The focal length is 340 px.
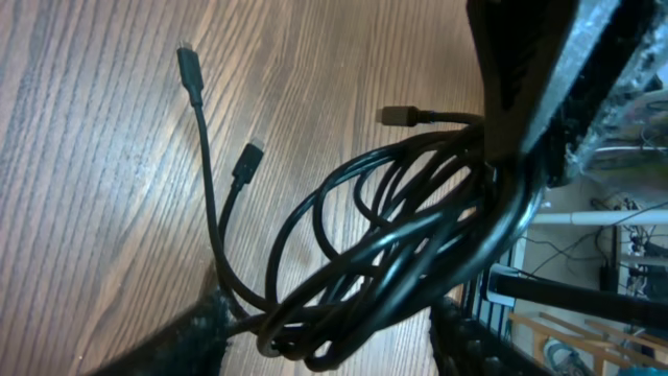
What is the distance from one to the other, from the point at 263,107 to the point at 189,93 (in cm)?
6.6

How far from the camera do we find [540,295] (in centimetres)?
35.5

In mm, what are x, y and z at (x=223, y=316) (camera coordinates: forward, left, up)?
(93, 30, -35)

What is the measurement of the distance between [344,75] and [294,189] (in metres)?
0.137

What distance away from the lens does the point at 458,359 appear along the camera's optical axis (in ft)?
0.260

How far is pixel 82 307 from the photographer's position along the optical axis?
9.91 inches

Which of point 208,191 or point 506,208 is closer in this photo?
point 506,208

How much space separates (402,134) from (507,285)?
21.4 cm

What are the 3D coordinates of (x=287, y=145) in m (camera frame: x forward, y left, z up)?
(0.332, 0.046, 0.042)

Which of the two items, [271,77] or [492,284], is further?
[492,284]

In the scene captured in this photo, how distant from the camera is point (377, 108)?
381mm

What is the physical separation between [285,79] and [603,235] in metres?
2.115

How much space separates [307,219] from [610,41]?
0.912ft

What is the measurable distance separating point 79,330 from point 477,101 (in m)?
0.483

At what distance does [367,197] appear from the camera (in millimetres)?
366

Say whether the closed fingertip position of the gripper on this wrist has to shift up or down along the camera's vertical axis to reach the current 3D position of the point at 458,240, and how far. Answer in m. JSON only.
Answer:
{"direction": "up", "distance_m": 0.021}

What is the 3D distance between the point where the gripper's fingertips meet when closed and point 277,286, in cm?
23.5

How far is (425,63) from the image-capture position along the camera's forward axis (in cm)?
41.7

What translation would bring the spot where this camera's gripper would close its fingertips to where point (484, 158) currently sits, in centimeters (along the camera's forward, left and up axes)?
(0.4, -4.5, 4.3)

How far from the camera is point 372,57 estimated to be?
383 millimetres

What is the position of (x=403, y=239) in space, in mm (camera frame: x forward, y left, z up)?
(84, -17, -13)

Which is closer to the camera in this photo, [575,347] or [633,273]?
[575,347]

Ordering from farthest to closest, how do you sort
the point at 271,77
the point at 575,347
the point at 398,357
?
the point at 575,347 → the point at 398,357 → the point at 271,77

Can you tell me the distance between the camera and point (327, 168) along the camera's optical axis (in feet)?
1.145

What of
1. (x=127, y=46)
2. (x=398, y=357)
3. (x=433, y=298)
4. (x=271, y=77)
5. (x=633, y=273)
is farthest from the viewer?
(x=633, y=273)

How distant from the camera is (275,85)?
1.087ft

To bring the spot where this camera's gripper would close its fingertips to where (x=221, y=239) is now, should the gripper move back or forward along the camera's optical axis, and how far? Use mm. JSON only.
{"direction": "forward", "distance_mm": 202}
